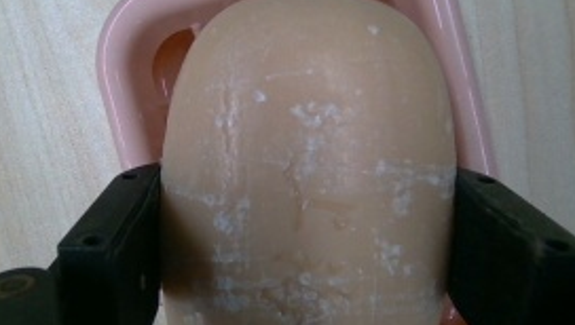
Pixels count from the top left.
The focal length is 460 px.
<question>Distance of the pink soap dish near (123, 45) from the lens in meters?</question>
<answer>0.103 metres.</answer>
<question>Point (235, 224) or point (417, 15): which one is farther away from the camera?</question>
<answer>Point (417, 15).</answer>
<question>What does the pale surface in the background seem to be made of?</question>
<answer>Light wood or wood-effect laminate</answer>
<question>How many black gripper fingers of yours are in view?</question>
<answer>Two of my black gripper fingers are in view.</answer>
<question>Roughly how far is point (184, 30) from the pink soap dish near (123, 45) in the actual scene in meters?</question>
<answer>0.015 metres.</answer>
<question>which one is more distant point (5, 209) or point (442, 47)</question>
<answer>Point (5, 209).</answer>
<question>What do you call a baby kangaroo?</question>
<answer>A baby kangaroo is called a joey.</answer>
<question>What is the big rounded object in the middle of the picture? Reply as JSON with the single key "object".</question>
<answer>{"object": "a smooth tan block with white flecks, probably a bar of soap"}</answer>
